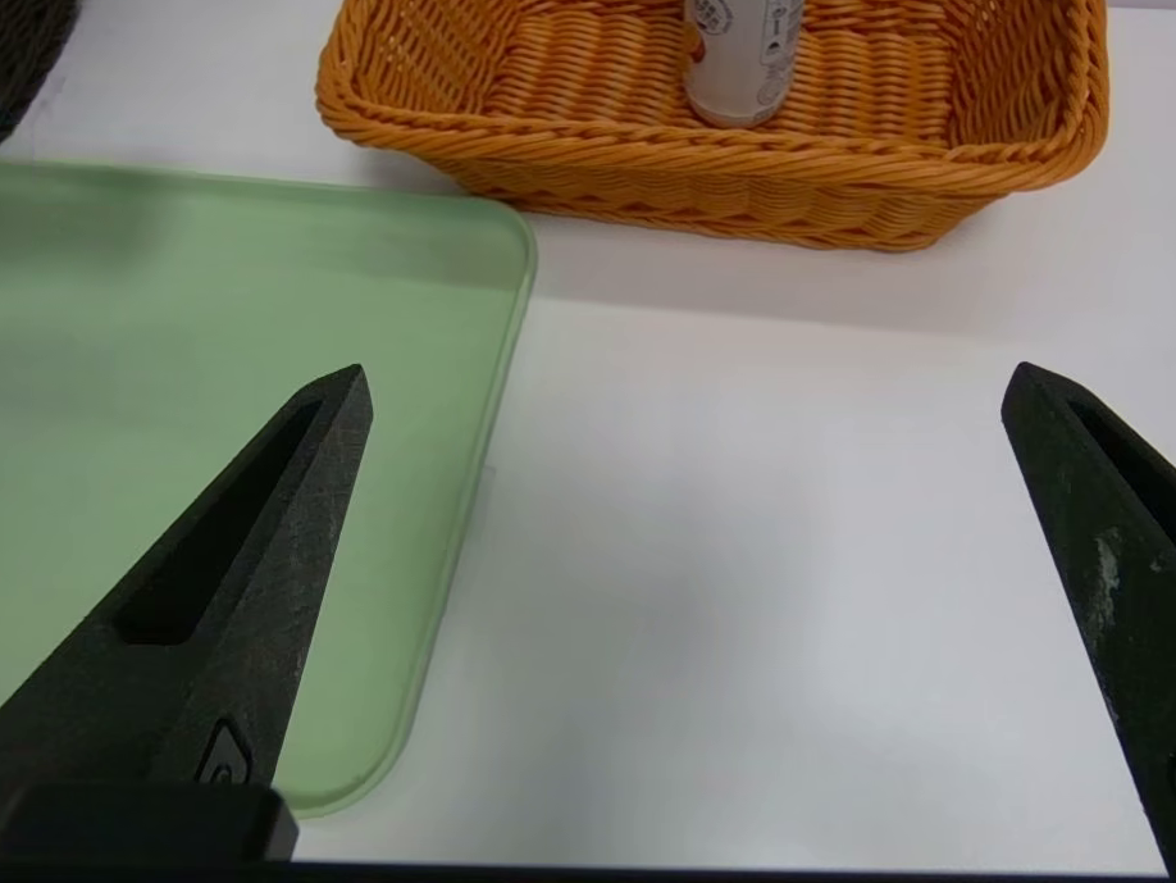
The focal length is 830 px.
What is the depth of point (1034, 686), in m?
0.290
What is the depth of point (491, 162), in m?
0.319
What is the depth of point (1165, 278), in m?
0.359
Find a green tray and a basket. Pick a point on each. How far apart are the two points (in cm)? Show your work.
Green tray: at (62, 321), depth ≈ 39.7 cm
Basket: at (500, 60), depth ≈ 43.3 cm
Offset across the image ≈ 25.0 cm
Depth offset = 43.3 - 39.7 = 3.6 cm
Total distance = √(offset across the image² + depth offset²) = √(25.0² + 3.6²) = 25.3 cm
